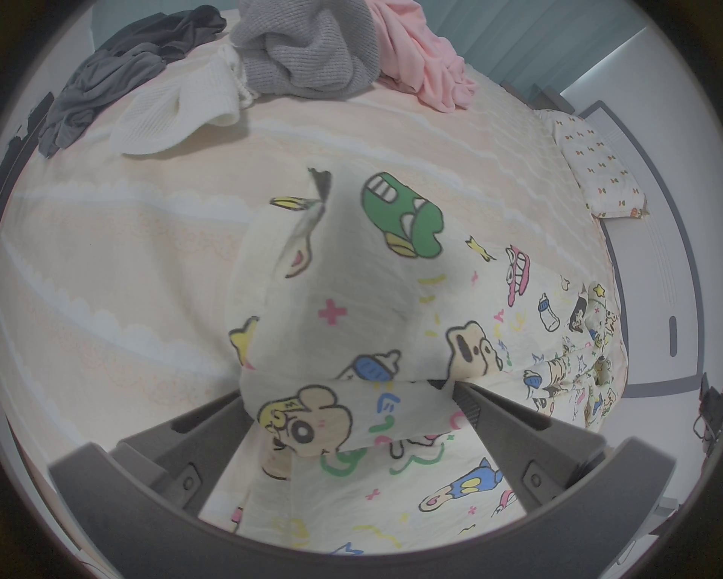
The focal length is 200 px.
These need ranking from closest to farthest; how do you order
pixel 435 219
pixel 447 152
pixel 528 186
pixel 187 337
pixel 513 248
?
pixel 187 337
pixel 435 219
pixel 513 248
pixel 447 152
pixel 528 186

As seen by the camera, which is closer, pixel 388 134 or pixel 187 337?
pixel 187 337

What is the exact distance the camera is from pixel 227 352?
0.237 feet

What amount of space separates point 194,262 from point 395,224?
0.096 m

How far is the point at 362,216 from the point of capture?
0.074m

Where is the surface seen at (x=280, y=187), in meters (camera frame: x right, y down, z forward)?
(-0.044, -0.057, 0.096)

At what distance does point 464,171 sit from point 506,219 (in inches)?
2.40

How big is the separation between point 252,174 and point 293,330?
9.2 centimetres

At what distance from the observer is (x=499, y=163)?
185 millimetres

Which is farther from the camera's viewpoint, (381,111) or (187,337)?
(381,111)

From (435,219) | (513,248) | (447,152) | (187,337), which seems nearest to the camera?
(187,337)

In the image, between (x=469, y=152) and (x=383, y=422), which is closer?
(x=383, y=422)

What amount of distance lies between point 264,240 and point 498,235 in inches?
6.90

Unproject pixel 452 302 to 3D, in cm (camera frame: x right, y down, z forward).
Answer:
(4.5, 0.6, 9.1)

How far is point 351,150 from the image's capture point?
0.118 meters

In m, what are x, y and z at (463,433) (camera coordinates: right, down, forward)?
(0.056, 0.078, 0.083)

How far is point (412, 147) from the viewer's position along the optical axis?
0.138m

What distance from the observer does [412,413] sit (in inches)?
3.08

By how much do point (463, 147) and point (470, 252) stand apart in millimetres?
156

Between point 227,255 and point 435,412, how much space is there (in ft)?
0.412

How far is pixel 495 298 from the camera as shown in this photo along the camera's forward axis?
0.365 feet

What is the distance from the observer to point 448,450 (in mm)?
79

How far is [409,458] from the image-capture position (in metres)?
0.073
